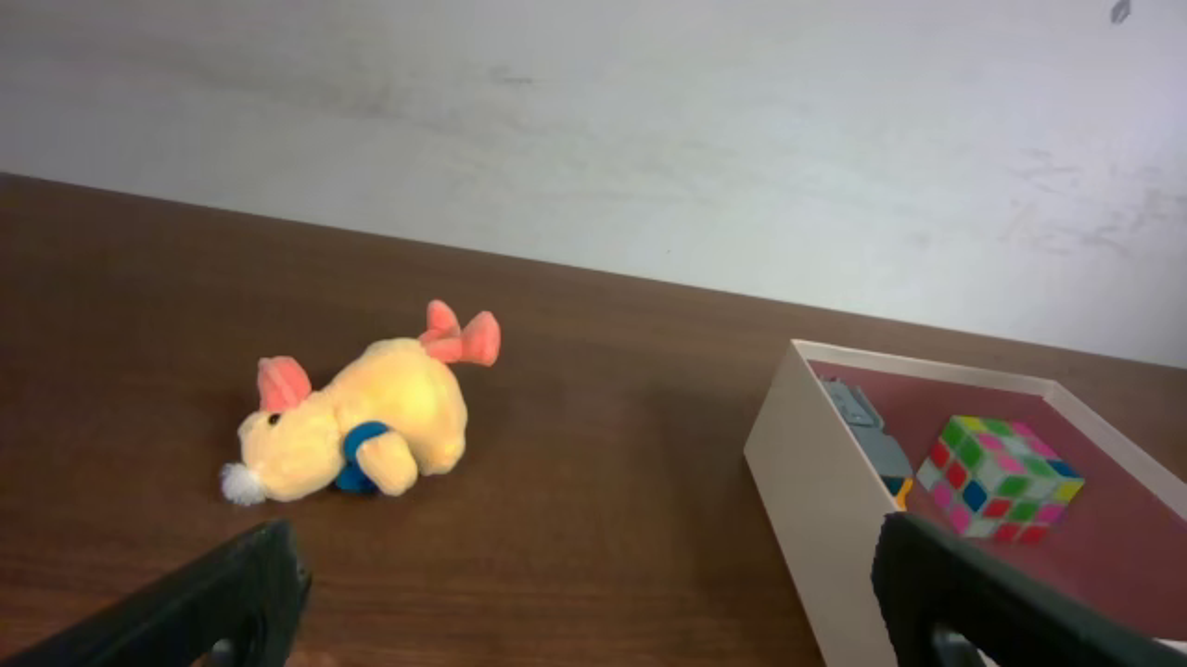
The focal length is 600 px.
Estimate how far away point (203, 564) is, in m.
0.08
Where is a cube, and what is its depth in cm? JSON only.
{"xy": [996, 475], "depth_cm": 36.0}
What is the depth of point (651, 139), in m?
0.57
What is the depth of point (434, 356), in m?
0.33
